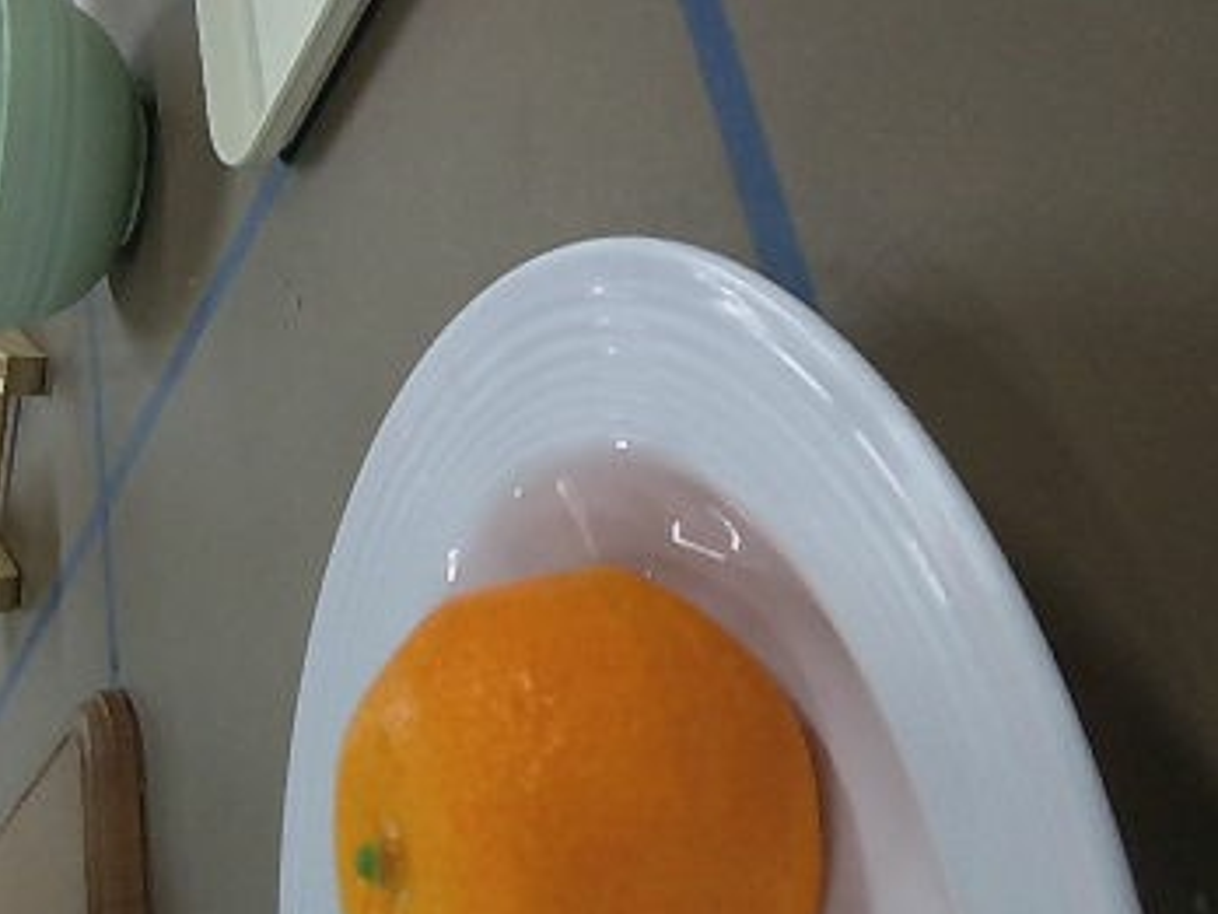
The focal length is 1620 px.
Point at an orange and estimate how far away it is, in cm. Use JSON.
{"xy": [582, 852], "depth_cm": 20.1}
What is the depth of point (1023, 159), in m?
0.212
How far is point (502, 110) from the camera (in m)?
0.348
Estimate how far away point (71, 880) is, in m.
0.550
